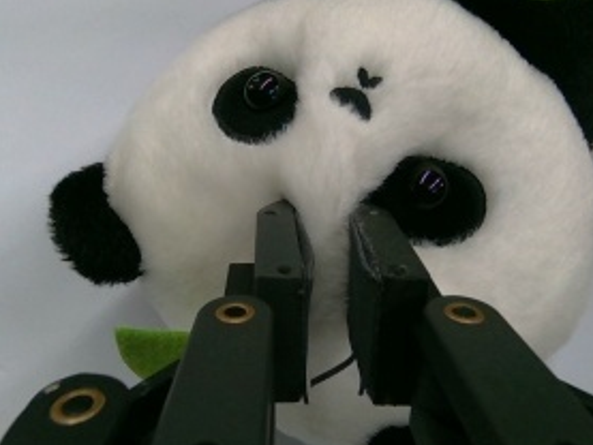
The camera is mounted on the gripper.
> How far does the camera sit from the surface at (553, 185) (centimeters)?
about 9.5 cm
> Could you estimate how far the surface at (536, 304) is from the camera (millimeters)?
about 96 mm
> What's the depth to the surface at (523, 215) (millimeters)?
about 95 mm
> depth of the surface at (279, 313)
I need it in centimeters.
about 7.8 cm
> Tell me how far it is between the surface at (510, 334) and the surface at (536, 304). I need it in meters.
about 0.034 m
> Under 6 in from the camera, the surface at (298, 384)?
yep
